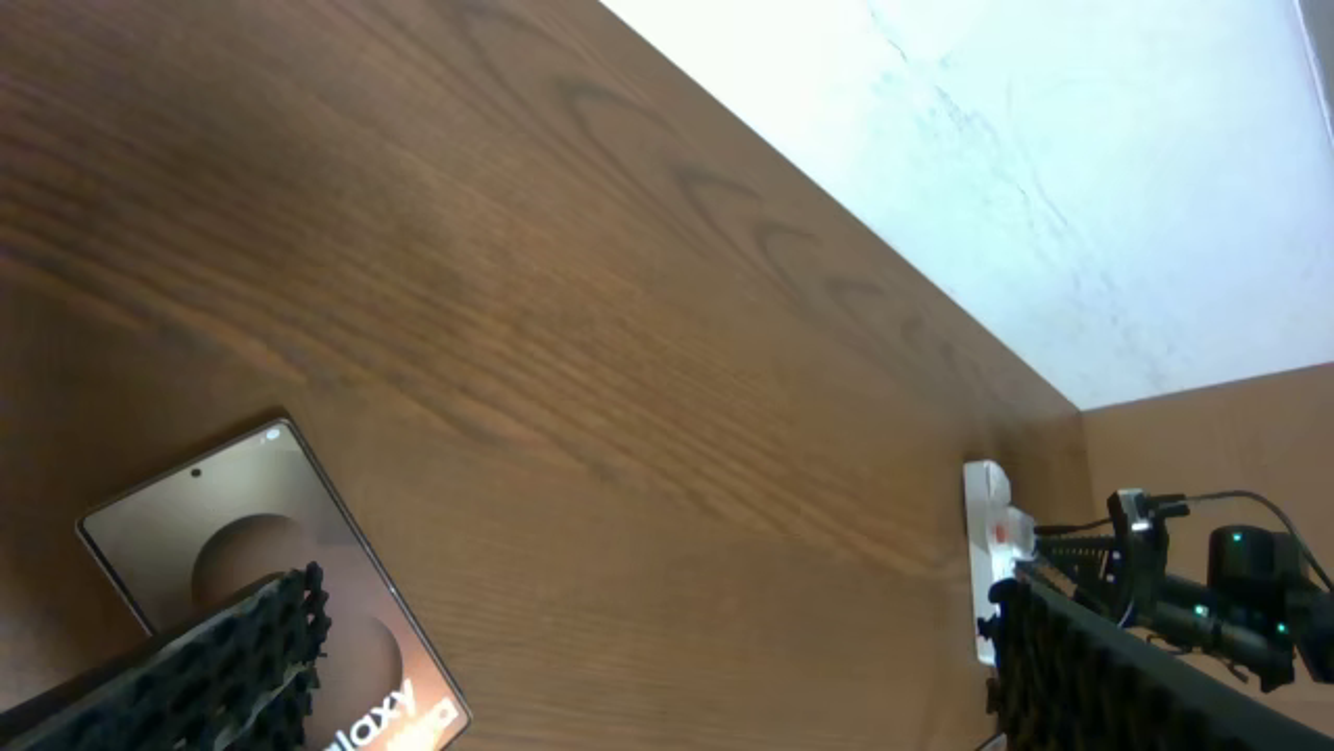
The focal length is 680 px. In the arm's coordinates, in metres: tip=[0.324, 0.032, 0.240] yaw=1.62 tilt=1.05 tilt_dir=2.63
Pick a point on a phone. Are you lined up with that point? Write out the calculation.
Phone: pixel (238, 518)
Spot straight below the gripper: (236, 625)
Error right in the picture ~ -0.010 m
Error up in the picture ~ 0.040 m
Picture right, in the arm's axes = (cos(yaw), sin(yaw)) = (cos(1.62), sin(1.62)) = (-0.049, 0.999)
Picture up, in the arm's axes = (-sin(yaw), cos(yaw)) = (-0.999, -0.049)
Move = error right * picture right + error up * picture up = -0.010 * (-0.049, 0.999) + 0.040 * (-0.999, -0.049) = (-0.039, -0.012) m
New position = tip + move = (0.324, 0.032) + (-0.039, -0.012) = (0.285, 0.020) m
Distance to move = sqrt((-0.039)**2 + (-0.012)**2) = 0.041 m
Lined up (within 0.02 m)? 0.041 >= 0.02, so no
